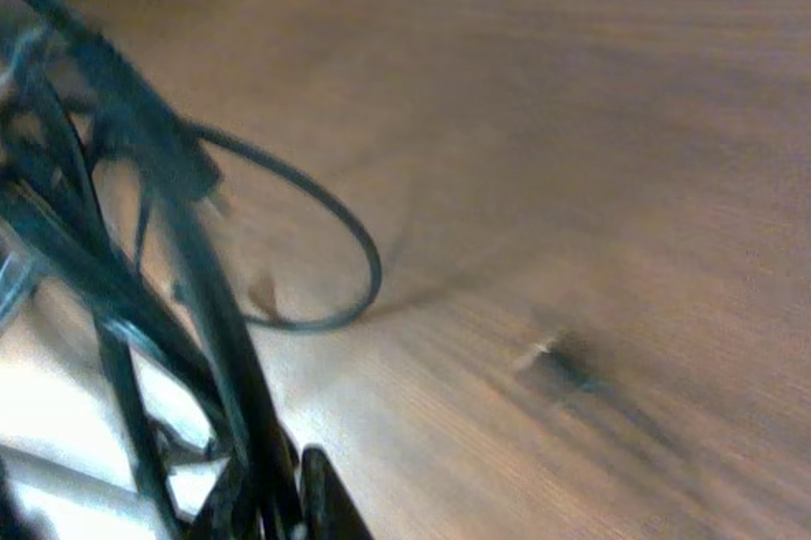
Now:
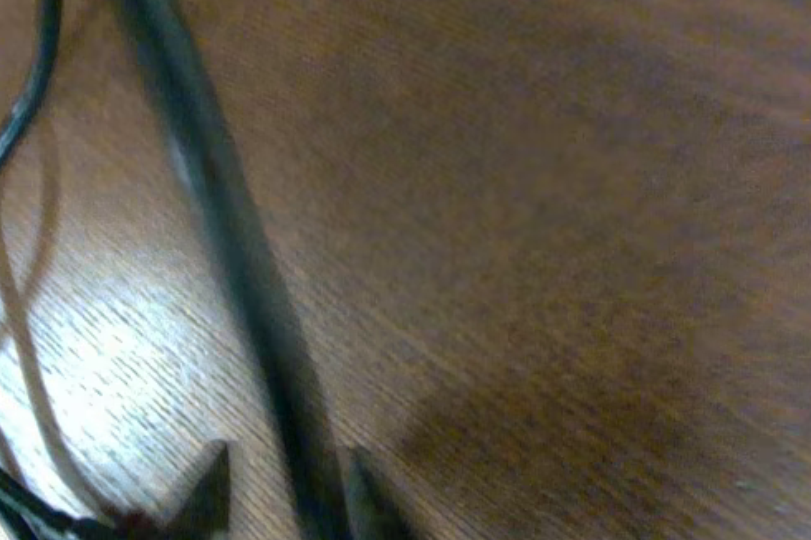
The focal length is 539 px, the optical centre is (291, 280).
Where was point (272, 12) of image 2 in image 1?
[457, 63]
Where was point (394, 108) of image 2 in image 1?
[518, 87]
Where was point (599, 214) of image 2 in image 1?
[608, 105]
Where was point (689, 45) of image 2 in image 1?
[632, 43]
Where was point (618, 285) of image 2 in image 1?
[619, 128]
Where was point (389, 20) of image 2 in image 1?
[512, 56]
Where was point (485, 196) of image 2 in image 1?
[561, 110]
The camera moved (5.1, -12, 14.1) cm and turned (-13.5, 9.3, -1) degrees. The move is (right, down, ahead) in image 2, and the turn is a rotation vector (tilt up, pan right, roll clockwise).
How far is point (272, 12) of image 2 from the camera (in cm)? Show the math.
In image 1: (457, 63)
Lens distortion: small
Corrected for the turn = (457, 63) rotated by (13.5, -9.3, 1) degrees = (385, -88)
Shift in x = 385 - 272 = 113 px
Pixels from centre = 385 - 291 = 94 px
Depth = (focal length * move right - pixels from centre * move ahead) / shift = (539 * 5.1 - 94 * 14.1) / 113 = (2748.9 - 1325.4) / 113 = 1423.5 / 113 = 12.6 cm
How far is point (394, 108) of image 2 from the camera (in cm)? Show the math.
In image 1: (518, 87)
Lens distortion: small
Corrected for the turn = (518, 87) rotated by (13.5, -9.3, 1) degrees = (445, -52)
Shift in y = -52 - 108 = -160 px
Pixels from centre = -52 - 280 = -332 px
Depth = (focal length * move down - pixels from centre * move ahead) / shift = (539 * (-12) - (-332) * 14.1) / (-160) = (-6468 - (-4681.2)) / (-160) = -1786.8 / (-160) = 11.2 cm
